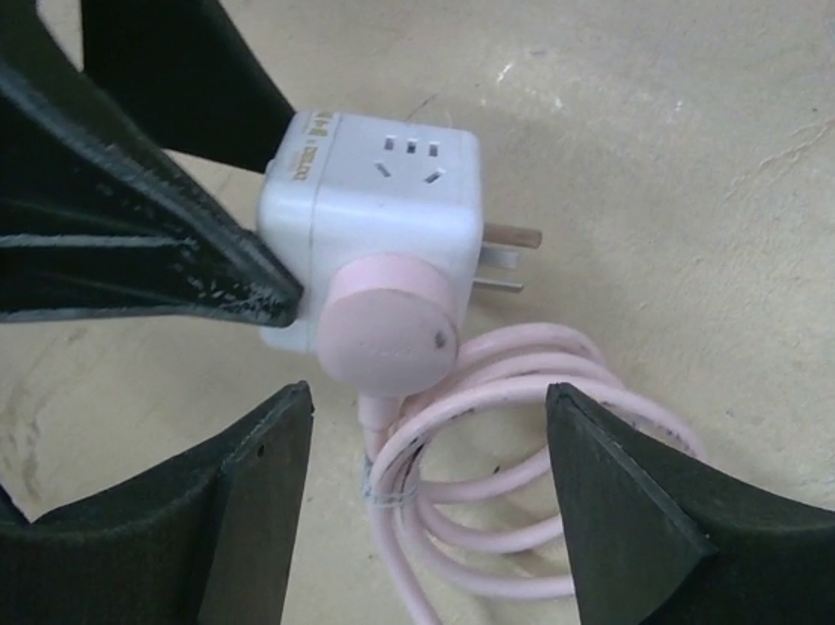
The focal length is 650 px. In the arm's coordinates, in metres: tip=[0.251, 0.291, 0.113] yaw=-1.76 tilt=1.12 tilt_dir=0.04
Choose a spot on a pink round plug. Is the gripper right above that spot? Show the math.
Pink round plug: at (387, 336)
Going straight down, the gripper lands at: (473, 397)
Gap right in the image ≈ -0.013 m
Gap up in the image ≈ 0.014 m
Image right, in the arm's axes = (cos(yaw), sin(yaw)) = (cos(-1.76), sin(-1.76)) = (-0.188, -0.982)
Image up, in the arm's axes = (-sin(yaw), cos(yaw)) = (0.982, -0.188)
Move = gap right × image right + gap up × image up = -0.013 × (-0.188, -0.982) + 0.014 × (0.982, -0.188) = (0.016, 0.010) m
Target = tip + move = (0.251, 0.291) + (0.016, 0.010) = (0.267, 0.301) m
Length of the move = √(0.016² + 0.010²) = 0.019 m
Lined up (within 0.02 m)? 0.019 < 0.02, so yes
